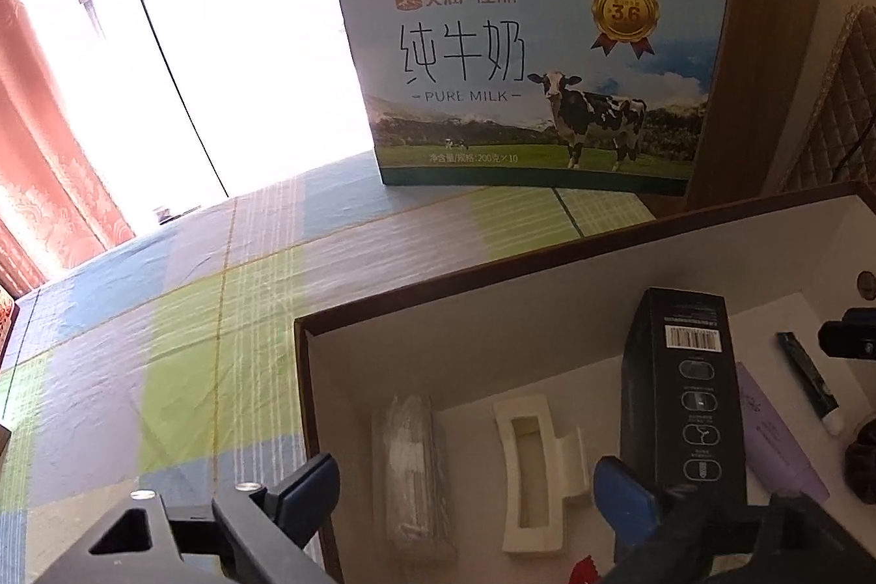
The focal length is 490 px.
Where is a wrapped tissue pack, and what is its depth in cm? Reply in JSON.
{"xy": [410, 478], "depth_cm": 22.9}
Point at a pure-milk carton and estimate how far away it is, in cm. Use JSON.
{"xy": [534, 74], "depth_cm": 31.2}
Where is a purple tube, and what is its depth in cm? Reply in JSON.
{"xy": [779, 439], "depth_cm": 24.3}
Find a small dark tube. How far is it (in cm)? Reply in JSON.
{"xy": [809, 379], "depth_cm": 27.0}
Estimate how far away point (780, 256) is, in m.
0.266
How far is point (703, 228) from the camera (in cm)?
22.1
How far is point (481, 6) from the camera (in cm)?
26.3
